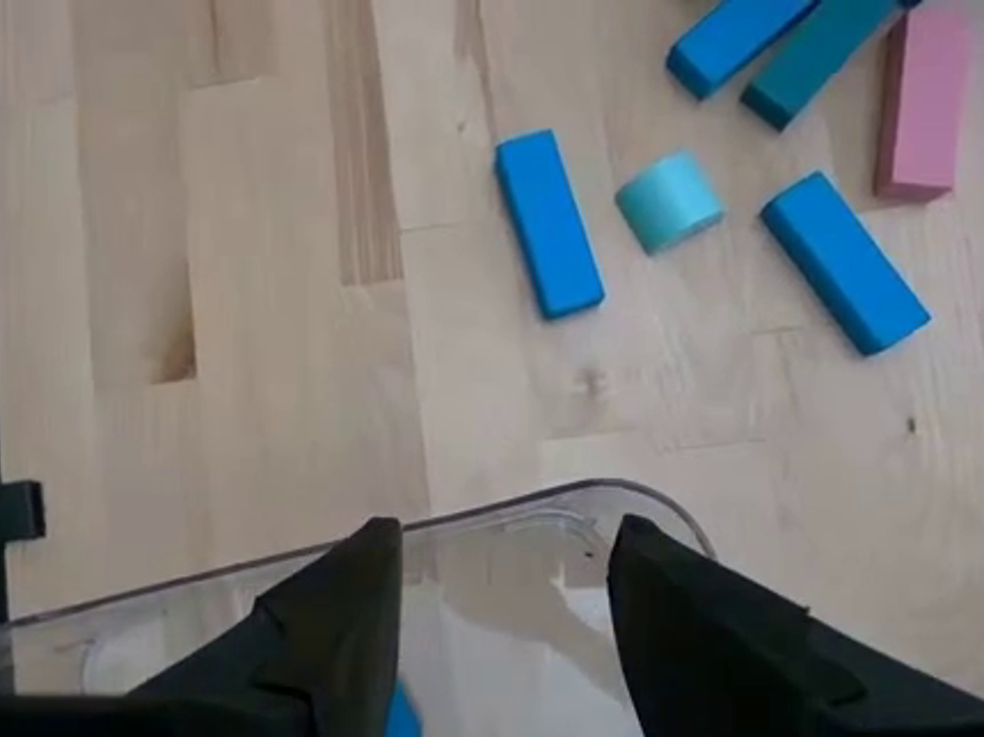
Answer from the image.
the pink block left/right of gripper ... right
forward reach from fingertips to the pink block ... 241 millimeters
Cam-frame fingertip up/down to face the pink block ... up
